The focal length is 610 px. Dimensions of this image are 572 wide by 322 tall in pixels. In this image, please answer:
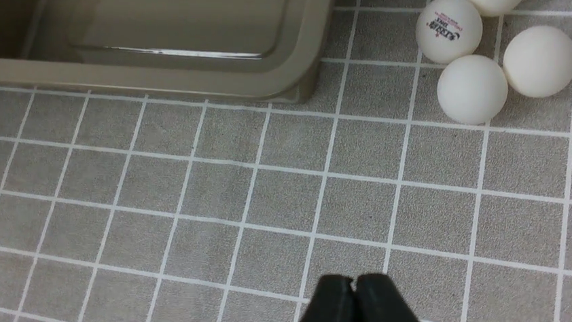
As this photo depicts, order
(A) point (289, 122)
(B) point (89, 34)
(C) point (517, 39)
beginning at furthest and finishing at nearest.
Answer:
(B) point (89, 34), (A) point (289, 122), (C) point (517, 39)

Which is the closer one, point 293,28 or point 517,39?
point 517,39

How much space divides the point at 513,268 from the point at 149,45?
0.30m

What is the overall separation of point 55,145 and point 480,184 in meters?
0.31

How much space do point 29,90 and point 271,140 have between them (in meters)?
0.21

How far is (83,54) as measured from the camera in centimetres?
48.8

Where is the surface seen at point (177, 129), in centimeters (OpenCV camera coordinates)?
(-7.7, -2.2, 44.6)

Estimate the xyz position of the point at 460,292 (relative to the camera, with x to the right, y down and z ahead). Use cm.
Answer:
(10.0, 7.6, 34.8)

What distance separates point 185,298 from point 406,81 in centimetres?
20.1

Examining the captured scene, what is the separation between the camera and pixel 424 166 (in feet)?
1.24

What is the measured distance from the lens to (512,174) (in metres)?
0.36

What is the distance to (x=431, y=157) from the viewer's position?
378mm

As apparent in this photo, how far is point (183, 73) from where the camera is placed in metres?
0.35

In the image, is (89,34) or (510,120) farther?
(89,34)

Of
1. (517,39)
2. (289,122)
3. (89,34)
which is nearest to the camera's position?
(517,39)

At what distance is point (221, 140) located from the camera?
0.43m

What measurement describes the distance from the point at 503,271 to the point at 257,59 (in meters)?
0.22

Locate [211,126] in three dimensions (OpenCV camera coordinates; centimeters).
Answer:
(-5.2, -2.4, 43.6)

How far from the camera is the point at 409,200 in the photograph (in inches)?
14.74

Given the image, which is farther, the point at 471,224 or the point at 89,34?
the point at 89,34

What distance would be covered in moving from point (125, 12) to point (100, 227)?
168 mm

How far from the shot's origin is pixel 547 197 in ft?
1.14

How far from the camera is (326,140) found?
405mm
